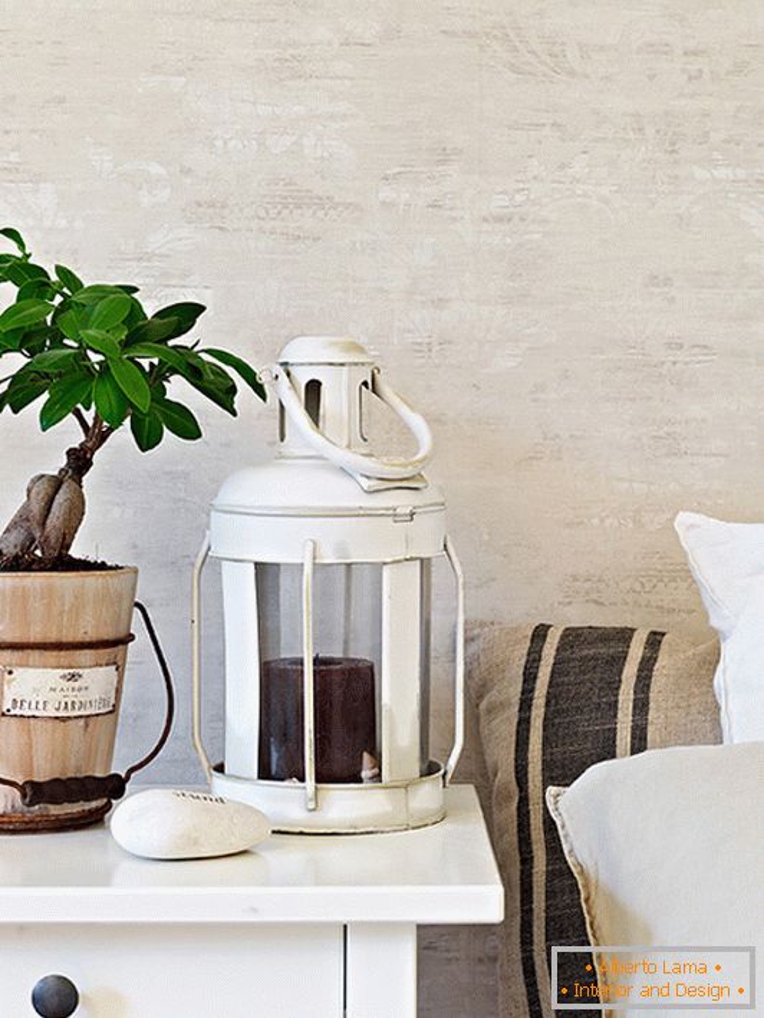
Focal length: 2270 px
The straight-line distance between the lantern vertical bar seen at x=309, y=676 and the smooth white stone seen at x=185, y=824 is 13 cm.
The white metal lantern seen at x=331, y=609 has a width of 17 cm.
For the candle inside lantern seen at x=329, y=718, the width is 8 cm.
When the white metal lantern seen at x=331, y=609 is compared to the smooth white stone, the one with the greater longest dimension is the white metal lantern.
